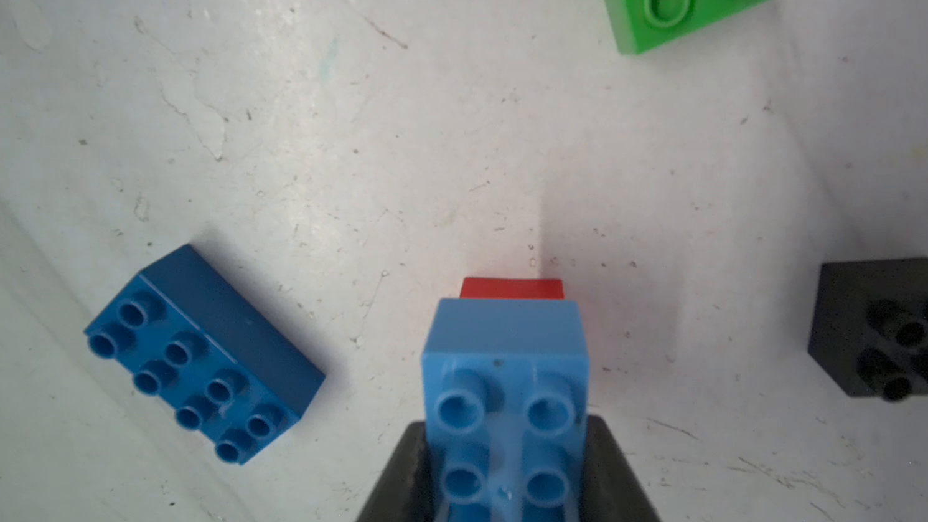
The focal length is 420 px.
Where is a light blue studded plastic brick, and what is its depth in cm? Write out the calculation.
Pixel: (505, 367)
Opposite edges: (429, 442), (584, 442)
Span in the image = 584 - 429 = 155 px
True span: about 2.8 cm
Depth = focal length * true span / span in the image = 420 * 2.8 / 155 = 7.6 cm
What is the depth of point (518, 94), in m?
0.12
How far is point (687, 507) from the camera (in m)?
0.16
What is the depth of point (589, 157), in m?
0.12
